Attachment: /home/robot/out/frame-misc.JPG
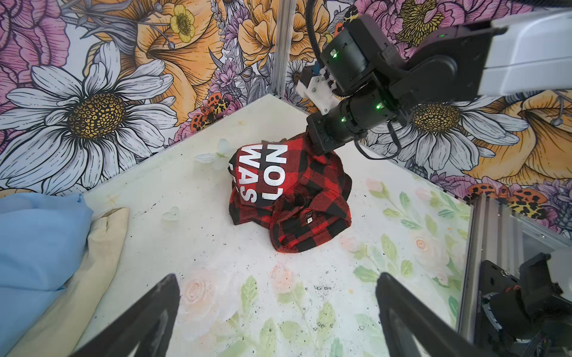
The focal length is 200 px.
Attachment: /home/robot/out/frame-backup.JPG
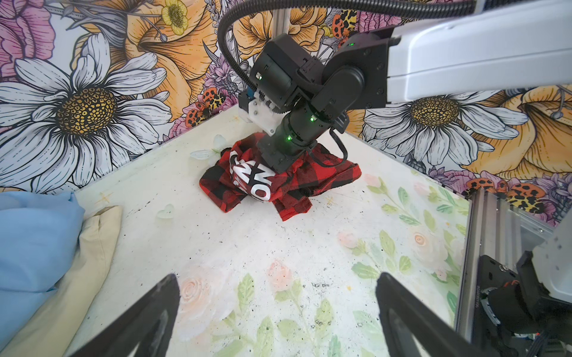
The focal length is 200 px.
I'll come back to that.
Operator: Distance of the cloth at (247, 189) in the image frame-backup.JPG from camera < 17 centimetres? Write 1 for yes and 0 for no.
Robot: 0
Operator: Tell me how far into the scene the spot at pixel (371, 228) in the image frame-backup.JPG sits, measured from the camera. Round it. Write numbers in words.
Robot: forty-four centimetres
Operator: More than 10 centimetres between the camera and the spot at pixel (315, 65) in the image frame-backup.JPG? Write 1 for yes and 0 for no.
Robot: 1
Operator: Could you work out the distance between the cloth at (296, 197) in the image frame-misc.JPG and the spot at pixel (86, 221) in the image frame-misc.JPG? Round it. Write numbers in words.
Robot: thirty-seven centimetres
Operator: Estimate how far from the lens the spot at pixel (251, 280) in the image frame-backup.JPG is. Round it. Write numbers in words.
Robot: thirty-six centimetres
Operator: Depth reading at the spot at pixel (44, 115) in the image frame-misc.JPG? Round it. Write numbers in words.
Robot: thirty-four centimetres
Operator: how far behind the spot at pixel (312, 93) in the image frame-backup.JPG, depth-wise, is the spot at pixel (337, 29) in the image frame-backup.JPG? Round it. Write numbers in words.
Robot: thirty-three centimetres
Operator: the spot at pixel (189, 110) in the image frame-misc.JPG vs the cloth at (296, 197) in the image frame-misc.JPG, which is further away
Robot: the spot at pixel (189, 110) in the image frame-misc.JPG
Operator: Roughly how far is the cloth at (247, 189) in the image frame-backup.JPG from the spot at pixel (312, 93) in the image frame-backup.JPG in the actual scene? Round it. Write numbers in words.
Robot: twenty centimetres
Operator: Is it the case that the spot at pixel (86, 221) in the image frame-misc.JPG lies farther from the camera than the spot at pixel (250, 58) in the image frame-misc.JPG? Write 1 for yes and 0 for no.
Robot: 0
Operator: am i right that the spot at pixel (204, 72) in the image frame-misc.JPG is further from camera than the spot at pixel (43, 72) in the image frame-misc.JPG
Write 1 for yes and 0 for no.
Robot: 1
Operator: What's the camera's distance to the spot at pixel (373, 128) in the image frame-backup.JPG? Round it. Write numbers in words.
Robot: sixty-six centimetres
